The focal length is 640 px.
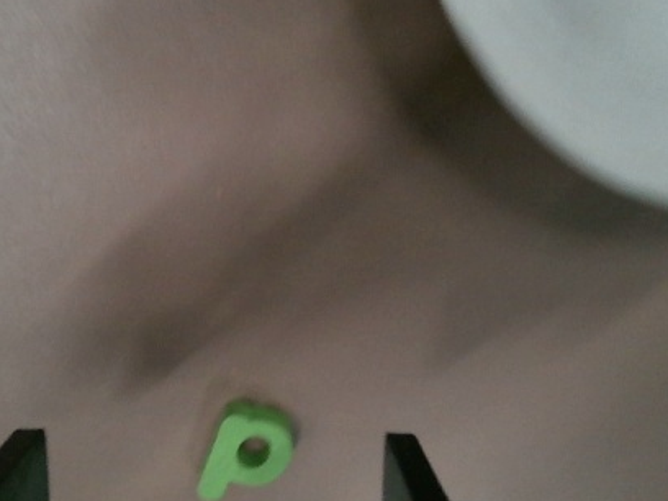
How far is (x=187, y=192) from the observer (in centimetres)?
17.0

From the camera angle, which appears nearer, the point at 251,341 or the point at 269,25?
the point at 269,25

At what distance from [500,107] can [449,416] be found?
0.325 ft

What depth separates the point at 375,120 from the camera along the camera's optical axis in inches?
6.78

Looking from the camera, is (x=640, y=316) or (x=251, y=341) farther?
(x=640, y=316)

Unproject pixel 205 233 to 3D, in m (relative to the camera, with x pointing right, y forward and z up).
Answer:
(-0.036, 0.175, 0.005)

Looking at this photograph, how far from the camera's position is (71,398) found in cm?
18.5

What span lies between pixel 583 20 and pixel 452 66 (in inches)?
1.32

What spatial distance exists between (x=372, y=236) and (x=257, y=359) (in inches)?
1.99

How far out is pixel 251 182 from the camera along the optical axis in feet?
0.565

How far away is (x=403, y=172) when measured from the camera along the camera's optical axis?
17.9 centimetres

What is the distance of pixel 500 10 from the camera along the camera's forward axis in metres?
0.154

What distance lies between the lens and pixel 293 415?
0.201m

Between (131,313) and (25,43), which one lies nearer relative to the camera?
(25,43)

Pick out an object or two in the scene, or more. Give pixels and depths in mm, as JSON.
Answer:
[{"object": "dark green letter", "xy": [249, 446], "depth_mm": 200}]

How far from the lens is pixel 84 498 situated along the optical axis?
0.198m

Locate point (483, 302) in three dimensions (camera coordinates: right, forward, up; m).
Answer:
(0.045, 0.199, -0.015)
